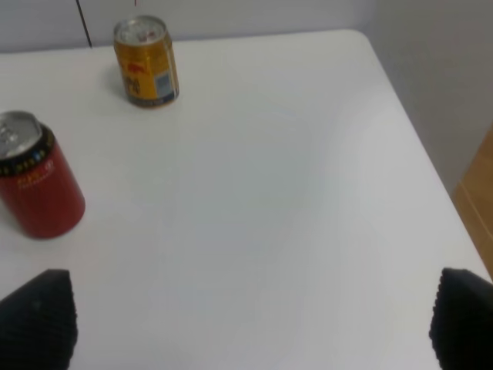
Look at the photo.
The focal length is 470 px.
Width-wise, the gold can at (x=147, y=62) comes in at 6.2 cm.
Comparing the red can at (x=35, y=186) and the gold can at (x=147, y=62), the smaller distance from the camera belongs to the red can.
